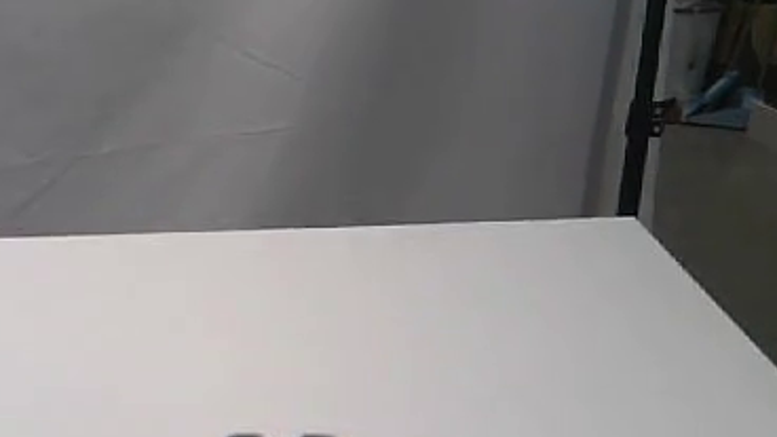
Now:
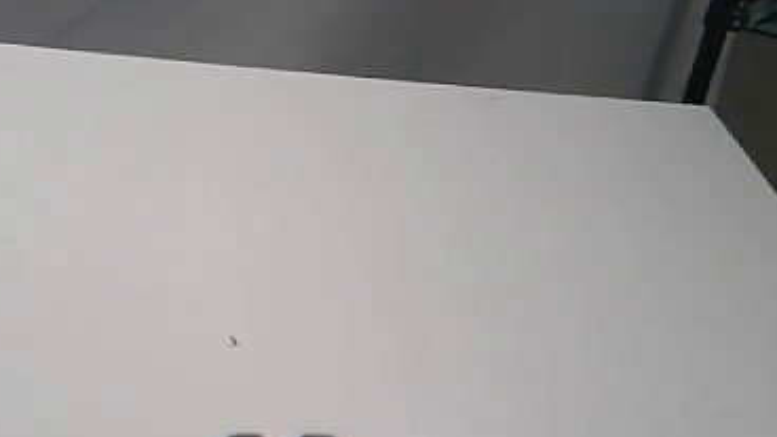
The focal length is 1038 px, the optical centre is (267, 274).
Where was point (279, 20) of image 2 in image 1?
[224, 177]
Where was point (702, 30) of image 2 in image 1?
[625, 141]
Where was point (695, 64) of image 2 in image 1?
[624, 174]
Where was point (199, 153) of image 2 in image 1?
[148, 328]
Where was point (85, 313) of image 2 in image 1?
out of view
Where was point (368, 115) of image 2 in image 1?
[309, 269]
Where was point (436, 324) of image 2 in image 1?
out of view
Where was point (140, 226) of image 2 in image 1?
[95, 411]
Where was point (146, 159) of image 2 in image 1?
[97, 341]
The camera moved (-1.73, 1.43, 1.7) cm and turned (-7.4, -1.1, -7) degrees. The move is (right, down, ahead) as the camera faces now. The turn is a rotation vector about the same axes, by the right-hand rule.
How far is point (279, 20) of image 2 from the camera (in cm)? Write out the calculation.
Same point in image 1: (224, 177)
Lens distortion: small
Corrected for the turn = (224, 177) rotated by (7.4, 1.1, 7) degrees = (264, 36)
Parallax in y = 36 - 20 = 16 px
Pixels from centre = 36 - 274 = -238 px
Depth = (focal length × move down - pixels from centre × move ahead) / parallax = (1038 × 1.43 - (-238) × 1.7) / 16 = (1484.34 - (-404.6)) / 16 = 1888.94 / 16 = 118.1 cm
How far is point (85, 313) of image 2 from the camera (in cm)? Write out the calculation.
Same point in image 1: out of view, so can't triangulate
Estimated depth ≈ 45.5 cm
